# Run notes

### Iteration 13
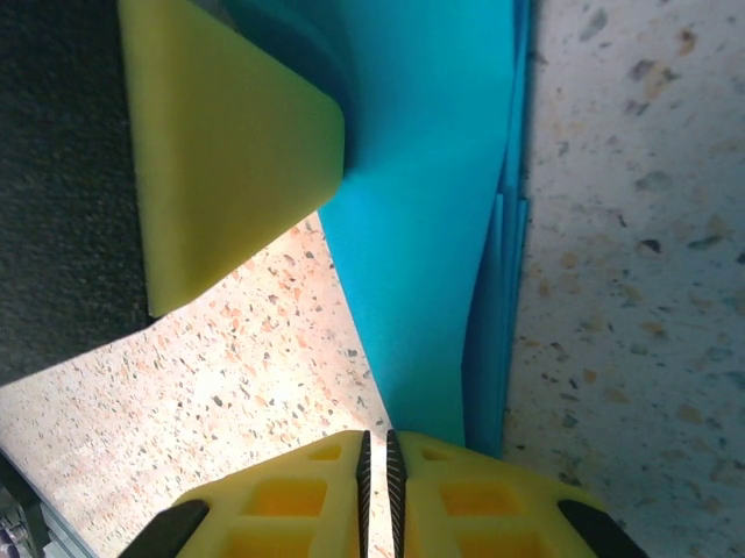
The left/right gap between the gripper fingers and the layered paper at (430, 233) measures 0.3 inches to the right.

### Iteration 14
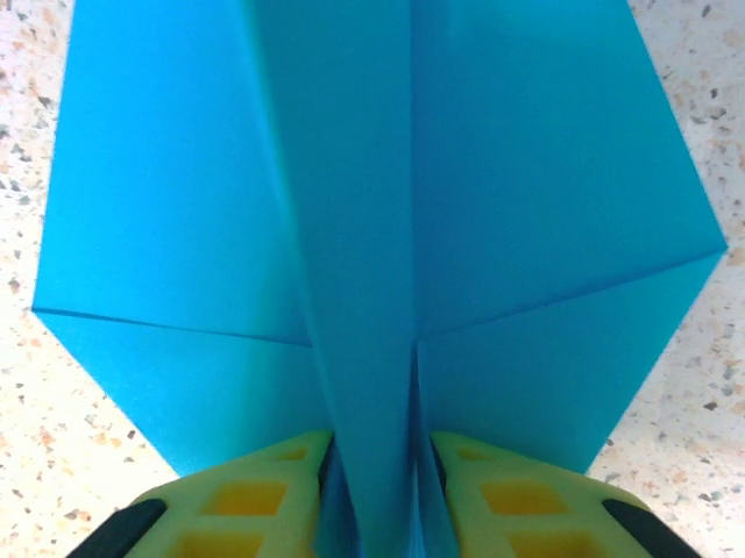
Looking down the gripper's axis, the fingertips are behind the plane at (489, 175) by 0.7 inches.
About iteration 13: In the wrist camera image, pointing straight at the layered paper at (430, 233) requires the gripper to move up.
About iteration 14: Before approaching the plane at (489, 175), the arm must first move 0.8 inches to the right and 2.1 inches up.
